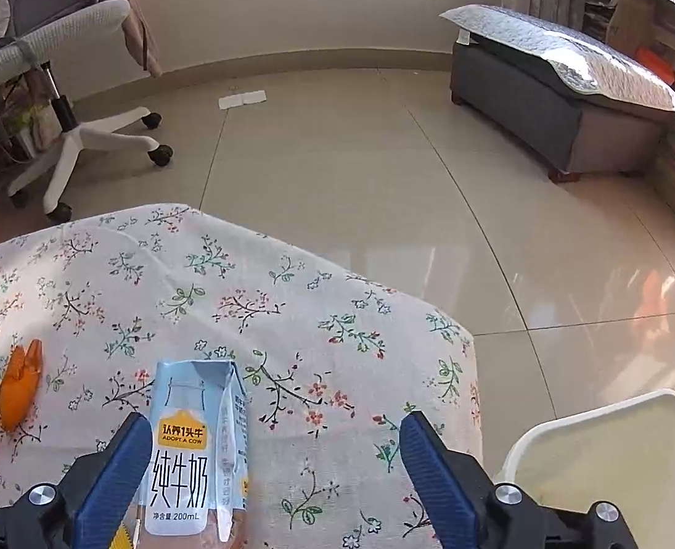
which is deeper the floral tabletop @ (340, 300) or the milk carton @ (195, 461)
floral tabletop
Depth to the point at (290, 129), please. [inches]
41.0
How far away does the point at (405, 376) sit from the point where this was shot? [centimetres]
23.0
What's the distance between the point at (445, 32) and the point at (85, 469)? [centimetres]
181.5
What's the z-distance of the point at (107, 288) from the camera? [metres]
0.292
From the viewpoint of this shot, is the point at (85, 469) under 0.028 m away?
Nope.
